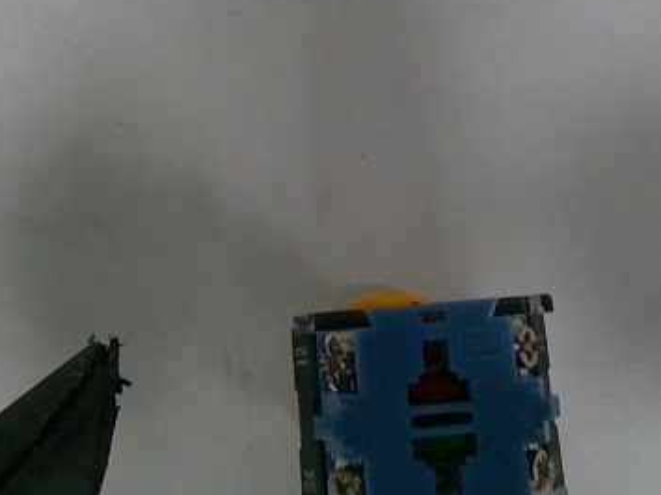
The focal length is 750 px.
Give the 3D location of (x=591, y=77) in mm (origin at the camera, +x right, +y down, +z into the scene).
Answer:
(64, -42, 179)

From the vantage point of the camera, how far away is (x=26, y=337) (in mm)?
169

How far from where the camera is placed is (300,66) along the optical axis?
17.8 cm

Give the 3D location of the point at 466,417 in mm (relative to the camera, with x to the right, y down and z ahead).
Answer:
(17, 22, 96)

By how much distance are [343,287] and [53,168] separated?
73mm

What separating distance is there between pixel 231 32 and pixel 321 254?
2.30 inches

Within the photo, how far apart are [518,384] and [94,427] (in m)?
0.054

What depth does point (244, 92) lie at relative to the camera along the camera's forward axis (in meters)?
0.177

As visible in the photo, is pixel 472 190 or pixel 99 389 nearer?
pixel 99 389

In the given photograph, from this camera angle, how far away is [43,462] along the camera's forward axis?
8.2 cm

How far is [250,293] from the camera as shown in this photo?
0.561ft

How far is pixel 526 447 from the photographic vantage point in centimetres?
9.6

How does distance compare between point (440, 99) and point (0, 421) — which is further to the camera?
point (440, 99)

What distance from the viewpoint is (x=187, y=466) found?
6.54 inches

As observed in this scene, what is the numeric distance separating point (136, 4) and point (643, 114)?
127mm

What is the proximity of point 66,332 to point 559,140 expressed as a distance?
12.3 centimetres

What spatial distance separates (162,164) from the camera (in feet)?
0.572

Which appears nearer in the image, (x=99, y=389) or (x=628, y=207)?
(x=99, y=389)

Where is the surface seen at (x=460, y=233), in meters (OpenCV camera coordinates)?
(0.030, -0.003, 0.173)

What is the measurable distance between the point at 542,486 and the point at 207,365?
0.301 feet

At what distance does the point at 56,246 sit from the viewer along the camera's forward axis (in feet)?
0.564
